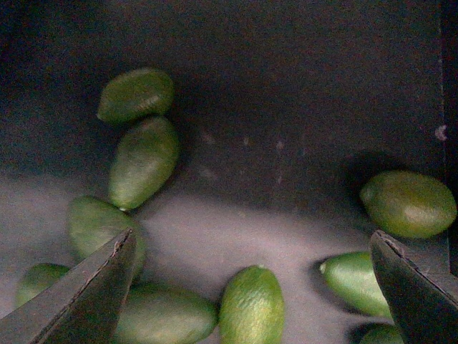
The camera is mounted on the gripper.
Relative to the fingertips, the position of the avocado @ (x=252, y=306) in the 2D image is lower.
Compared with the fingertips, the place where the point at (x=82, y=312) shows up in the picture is lower.
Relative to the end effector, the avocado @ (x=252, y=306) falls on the right.
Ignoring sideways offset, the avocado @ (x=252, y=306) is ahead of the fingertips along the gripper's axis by 7.1 cm.
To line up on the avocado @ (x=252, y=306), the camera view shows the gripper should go down.
